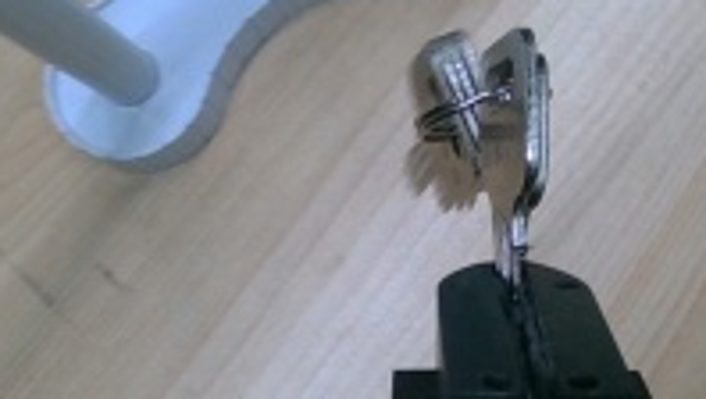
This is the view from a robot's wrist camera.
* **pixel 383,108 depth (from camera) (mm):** 263
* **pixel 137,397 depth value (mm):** 260
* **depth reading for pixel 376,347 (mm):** 247
